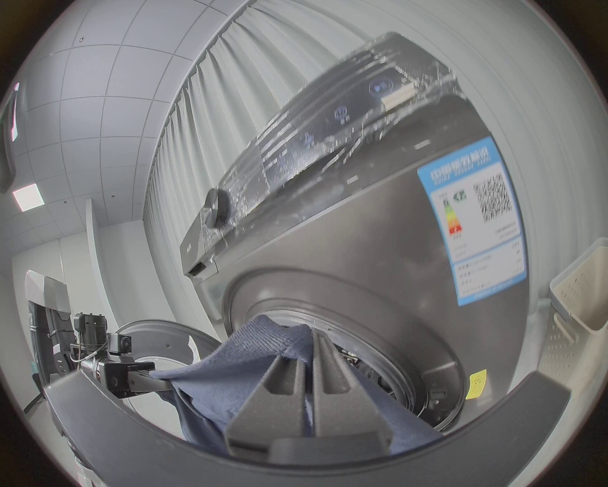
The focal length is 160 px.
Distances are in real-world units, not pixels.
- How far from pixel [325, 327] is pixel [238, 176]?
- 0.214 m
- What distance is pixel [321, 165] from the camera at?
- 0.126 m
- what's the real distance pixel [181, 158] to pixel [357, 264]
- 1.932 m
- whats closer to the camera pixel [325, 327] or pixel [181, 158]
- pixel [325, 327]
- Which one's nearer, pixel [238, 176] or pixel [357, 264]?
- pixel [357, 264]
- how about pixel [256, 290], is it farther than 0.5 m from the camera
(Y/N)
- N
